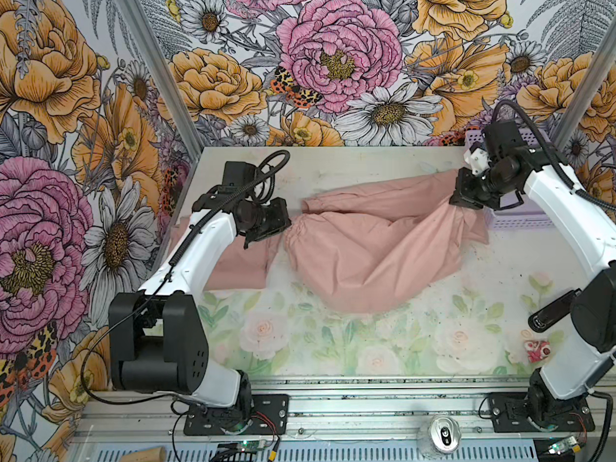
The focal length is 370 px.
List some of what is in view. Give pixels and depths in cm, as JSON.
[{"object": "black remote-like device", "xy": [538, 322], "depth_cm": 87.0}, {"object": "small pink red toy", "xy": [536, 351], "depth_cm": 79.7}]
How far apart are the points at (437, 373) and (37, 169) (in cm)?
86.6
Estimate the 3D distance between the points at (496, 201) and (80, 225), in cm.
84.7
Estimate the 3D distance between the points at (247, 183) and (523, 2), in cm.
78.4
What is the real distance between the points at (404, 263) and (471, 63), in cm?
59.2
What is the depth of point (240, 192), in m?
0.685
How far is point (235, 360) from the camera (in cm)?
82.8
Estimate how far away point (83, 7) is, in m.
0.765
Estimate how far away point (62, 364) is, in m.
0.707
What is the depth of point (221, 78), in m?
1.077
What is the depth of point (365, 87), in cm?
109.9
